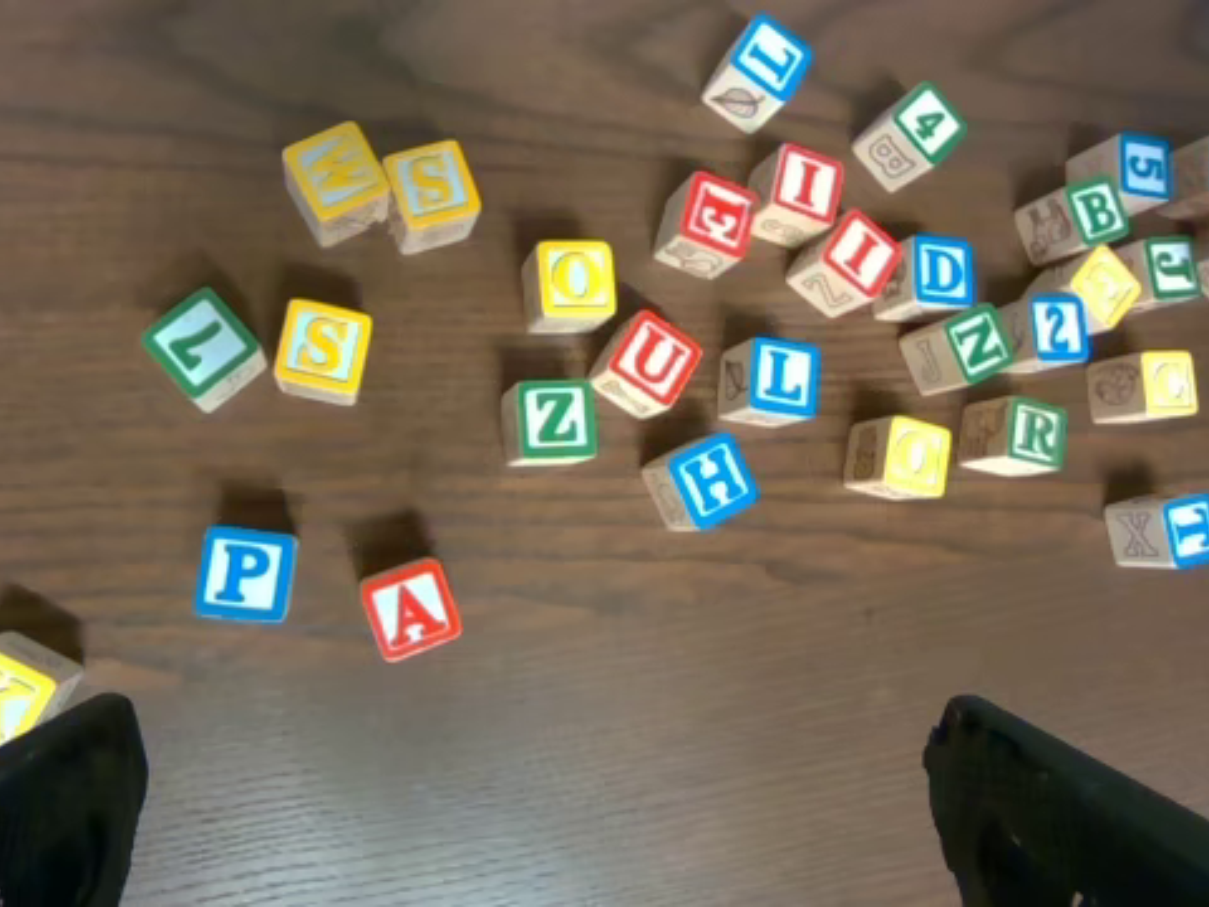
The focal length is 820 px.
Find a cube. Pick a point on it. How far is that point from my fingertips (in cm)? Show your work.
Where the fingertips would meet: at (522, 744), depth ≈ 9.5 cm
Cube: at (913, 137), depth ≈ 36.0 cm
Forward = object depth - fingertip depth = 36.0 - 9.5 = 26.5 cm
Right of the fingertips ≈ 17.0 cm
Down from the fingertips ≈ -17.4 cm
Distance = √(forward² + right² + down²) = √(26.5² + 17.0² + (-17.4)²) = 36.0 cm
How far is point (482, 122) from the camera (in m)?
0.348
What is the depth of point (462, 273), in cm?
34.0
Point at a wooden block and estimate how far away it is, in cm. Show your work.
Location: (336, 180)
Opposite edges: (295, 201), (379, 166)
Size in the image = √((379 - 295)² + (201 - 166)²) = 91 px
True size ≈ 3.3 cm
Distance from the camera = focal length × true size / size in the image = 820 × 3.3 / 91 = 29.7 cm
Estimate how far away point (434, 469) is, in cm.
32.9
